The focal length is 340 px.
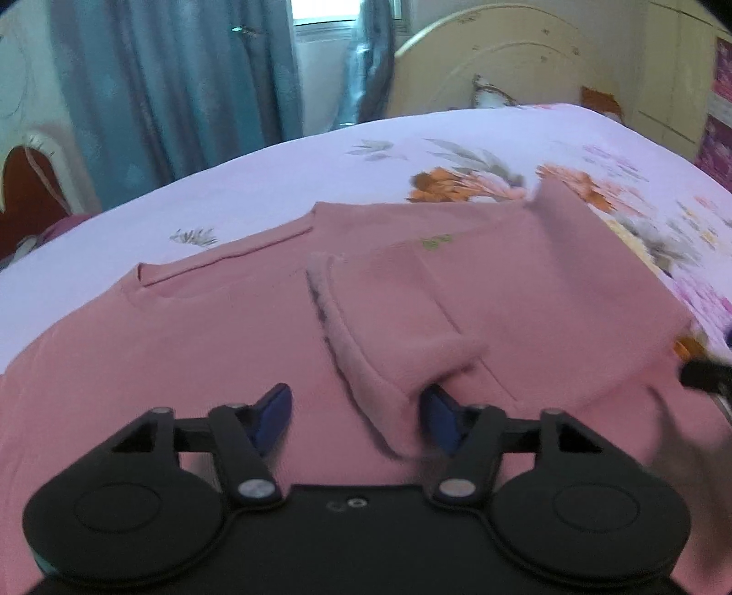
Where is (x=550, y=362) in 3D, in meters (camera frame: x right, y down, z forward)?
(0.099, 0.028, 0.153)

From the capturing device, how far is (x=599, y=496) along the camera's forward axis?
4.8cm

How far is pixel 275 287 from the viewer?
21.8 centimetres

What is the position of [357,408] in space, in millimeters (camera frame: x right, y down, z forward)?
(0, 47, 154)

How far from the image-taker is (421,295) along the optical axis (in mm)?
185

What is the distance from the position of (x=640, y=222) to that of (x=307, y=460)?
38.0 cm

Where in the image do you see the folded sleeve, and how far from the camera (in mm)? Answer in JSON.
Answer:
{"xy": [389, 362], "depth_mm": 143}

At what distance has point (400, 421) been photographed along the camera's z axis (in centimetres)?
12.8

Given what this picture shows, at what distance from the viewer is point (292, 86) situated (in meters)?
0.936

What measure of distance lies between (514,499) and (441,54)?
4.847 feet

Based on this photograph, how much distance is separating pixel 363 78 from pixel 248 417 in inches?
48.71

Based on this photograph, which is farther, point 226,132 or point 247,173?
point 226,132

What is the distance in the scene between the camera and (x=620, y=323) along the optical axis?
15.5cm

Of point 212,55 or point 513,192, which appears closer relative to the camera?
point 513,192

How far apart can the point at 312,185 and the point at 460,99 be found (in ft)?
4.131

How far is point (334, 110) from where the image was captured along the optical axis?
3.772 ft

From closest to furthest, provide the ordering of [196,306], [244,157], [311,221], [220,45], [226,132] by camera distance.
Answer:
[196,306], [311,221], [244,157], [220,45], [226,132]

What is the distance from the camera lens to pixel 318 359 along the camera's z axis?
0.575 feet
